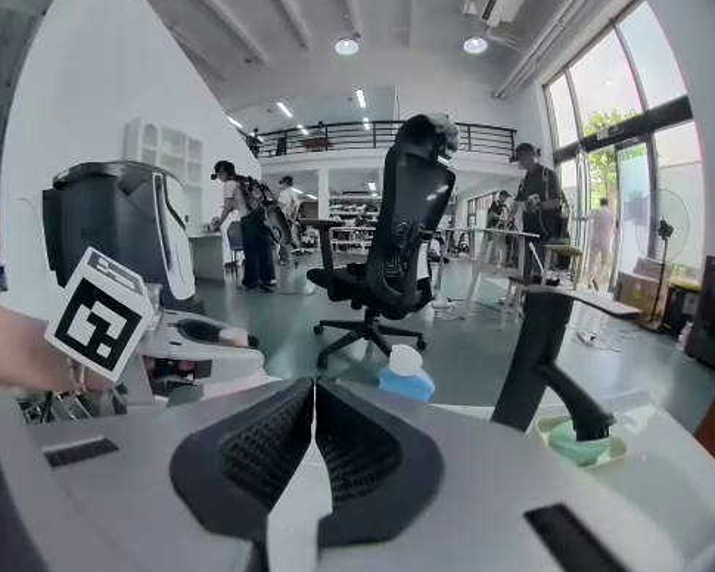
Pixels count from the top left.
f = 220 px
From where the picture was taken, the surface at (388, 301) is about 0.94 m away.
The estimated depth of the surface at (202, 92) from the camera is 1.92 m.
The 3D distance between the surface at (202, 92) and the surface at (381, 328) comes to 3.69 m.
